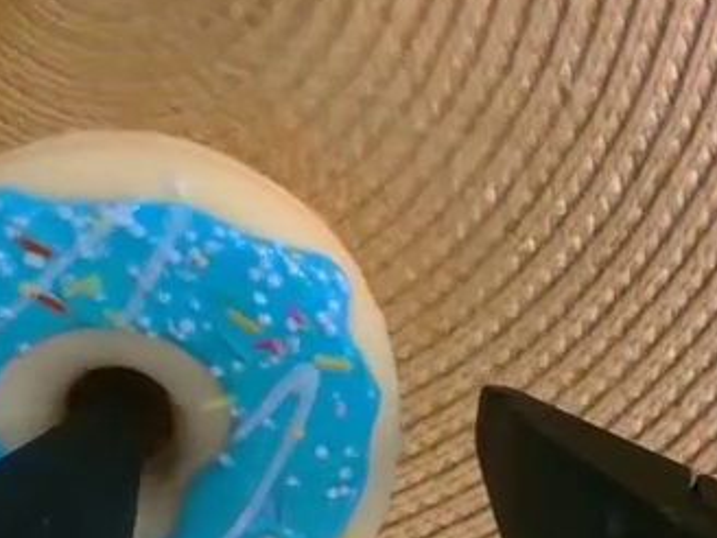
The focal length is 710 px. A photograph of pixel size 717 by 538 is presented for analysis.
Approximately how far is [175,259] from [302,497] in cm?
3.4

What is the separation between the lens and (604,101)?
118 millimetres

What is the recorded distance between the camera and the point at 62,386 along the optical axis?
0.295 ft

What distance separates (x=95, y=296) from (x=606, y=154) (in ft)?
0.27

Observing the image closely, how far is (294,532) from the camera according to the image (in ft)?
0.30

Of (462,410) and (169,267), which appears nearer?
(169,267)

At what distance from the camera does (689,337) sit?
12.5 cm

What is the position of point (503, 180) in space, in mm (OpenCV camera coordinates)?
(23, -14, 119)

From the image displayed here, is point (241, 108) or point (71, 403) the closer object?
point (71, 403)

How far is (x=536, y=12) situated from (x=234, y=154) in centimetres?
5.1

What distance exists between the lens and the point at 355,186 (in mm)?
117

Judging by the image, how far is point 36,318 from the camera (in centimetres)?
8.5

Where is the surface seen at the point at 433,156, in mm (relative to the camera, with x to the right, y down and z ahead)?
(11, -18, 118)

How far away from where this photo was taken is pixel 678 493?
0.08 meters

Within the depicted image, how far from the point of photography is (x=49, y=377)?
0.09 m

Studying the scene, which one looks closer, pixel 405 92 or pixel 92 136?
pixel 92 136

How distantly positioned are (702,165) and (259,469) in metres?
0.09

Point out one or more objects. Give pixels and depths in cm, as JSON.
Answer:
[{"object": "larger blue-iced donut", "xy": [217, 309], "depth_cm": 8.7}]
